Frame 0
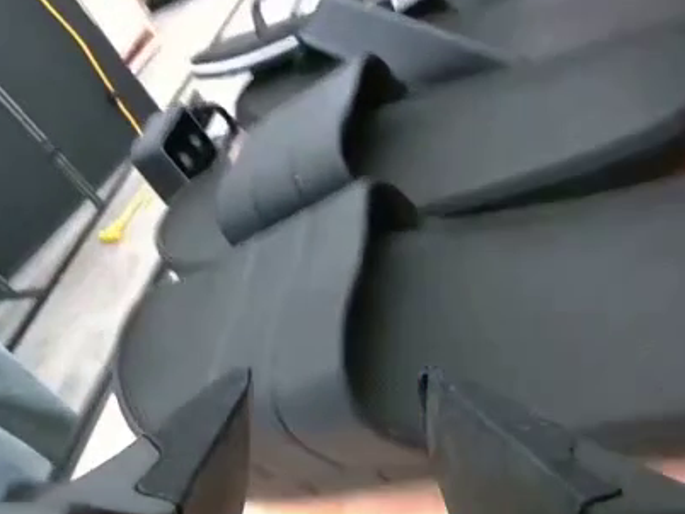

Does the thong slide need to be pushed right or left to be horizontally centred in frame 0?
Left.

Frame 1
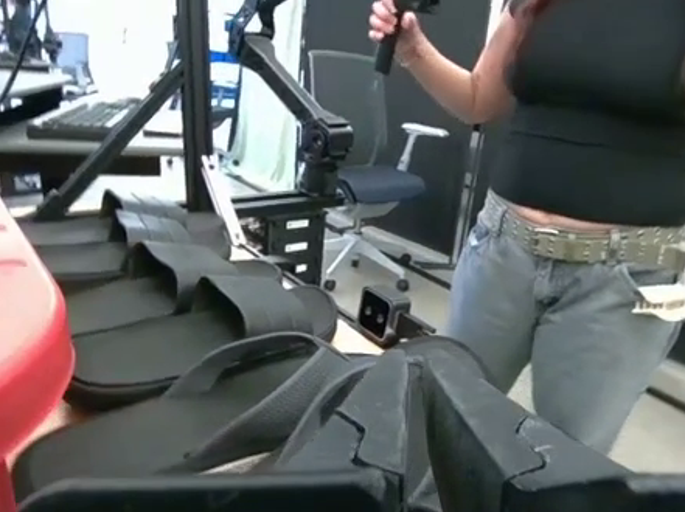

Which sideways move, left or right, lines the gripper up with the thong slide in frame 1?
Left.

